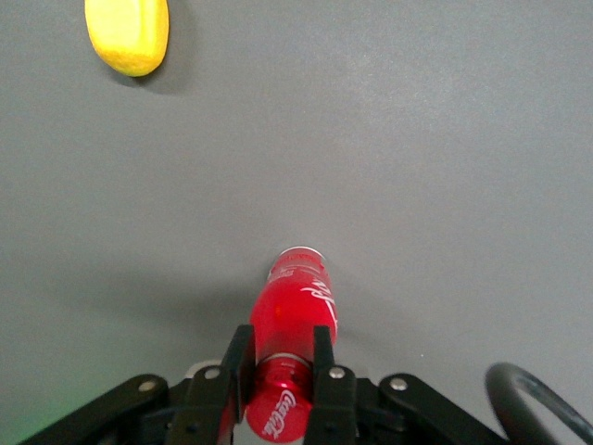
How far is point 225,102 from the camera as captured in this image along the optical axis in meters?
0.29

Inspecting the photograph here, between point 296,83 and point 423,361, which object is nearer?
point 296,83

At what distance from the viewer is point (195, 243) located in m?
0.31

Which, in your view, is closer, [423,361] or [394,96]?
[394,96]

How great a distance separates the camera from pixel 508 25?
28.7cm

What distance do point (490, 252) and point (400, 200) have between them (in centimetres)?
9.3

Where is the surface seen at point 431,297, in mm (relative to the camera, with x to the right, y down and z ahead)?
(116, 66, 316)

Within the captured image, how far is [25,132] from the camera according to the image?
29.4 centimetres

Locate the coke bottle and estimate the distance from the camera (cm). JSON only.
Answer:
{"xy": [294, 310], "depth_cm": 18.1}

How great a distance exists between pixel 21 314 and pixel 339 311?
0.28 m

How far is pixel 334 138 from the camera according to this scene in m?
0.30

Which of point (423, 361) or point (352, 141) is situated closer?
point (352, 141)

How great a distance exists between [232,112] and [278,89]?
43mm

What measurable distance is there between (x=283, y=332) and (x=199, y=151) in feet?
0.62

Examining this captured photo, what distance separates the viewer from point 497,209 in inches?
12.09

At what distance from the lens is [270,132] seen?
296 mm

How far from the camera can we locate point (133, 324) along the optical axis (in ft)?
1.04

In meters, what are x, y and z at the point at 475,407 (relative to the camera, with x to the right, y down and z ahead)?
(0.164, 0.173, 0.331)
